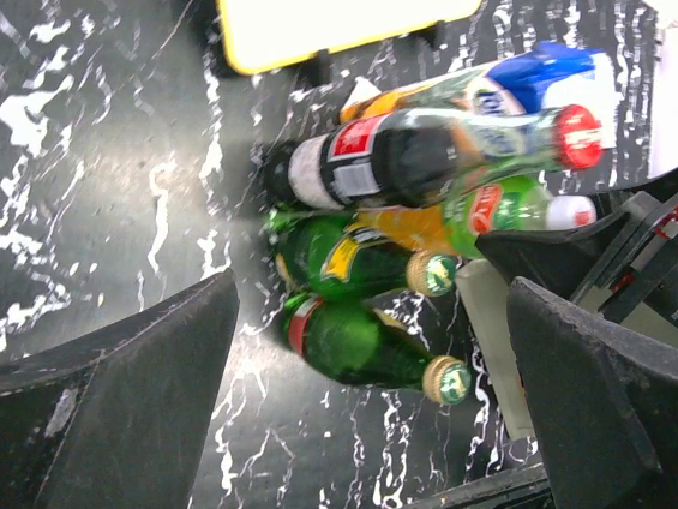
Since the bottle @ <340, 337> won't move, the white cap @ <571, 211> must go to the left in the image to meet it.
The answer for where the white cap @ <571, 211> is vertically in the image relative to the bottle is up.
